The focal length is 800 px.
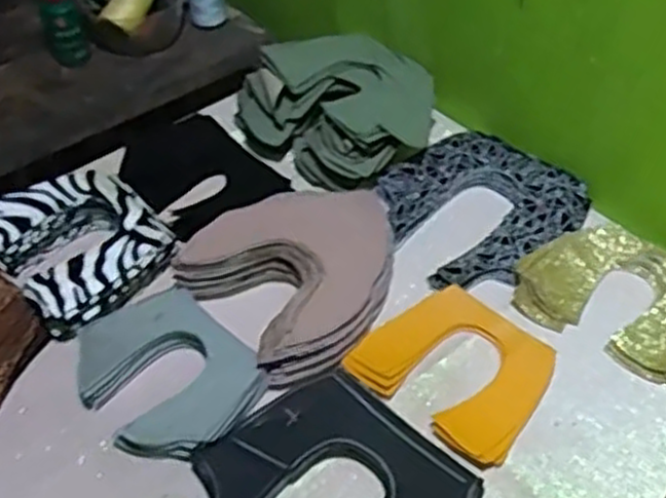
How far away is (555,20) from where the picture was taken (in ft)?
2.294

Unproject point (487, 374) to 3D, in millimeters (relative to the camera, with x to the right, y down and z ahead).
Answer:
(127, 103, 644)

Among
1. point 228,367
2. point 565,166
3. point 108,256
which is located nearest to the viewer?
point 228,367

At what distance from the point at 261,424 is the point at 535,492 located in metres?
0.211

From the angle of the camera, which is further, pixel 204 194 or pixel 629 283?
pixel 204 194

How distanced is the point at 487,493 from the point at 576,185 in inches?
12.99

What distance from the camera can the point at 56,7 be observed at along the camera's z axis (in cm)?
92.3

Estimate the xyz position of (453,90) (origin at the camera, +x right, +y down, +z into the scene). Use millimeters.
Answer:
(134, -174, 881)

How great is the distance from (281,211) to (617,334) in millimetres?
317

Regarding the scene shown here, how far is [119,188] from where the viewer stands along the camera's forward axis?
769 millimetres

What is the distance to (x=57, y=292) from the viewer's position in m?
0.678

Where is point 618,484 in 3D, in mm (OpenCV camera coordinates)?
(211, 174, 572)

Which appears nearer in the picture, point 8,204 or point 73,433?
point 73,433

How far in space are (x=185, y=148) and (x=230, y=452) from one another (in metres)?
0.355

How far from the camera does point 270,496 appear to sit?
0.581 metres

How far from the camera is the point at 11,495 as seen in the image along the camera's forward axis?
0.606 m

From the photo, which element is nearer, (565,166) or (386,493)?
(386,493)

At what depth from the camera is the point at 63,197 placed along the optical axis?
29.63 inches

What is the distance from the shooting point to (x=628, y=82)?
0.676 m

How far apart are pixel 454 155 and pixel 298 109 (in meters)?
0.166

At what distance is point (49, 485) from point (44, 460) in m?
0.023

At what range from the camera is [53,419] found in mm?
650

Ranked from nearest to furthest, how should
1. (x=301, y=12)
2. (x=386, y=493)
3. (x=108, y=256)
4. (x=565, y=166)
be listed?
(x=386, y=493) < (x=108, y=256) < (x=565, y=166) < (x=301, y=12)
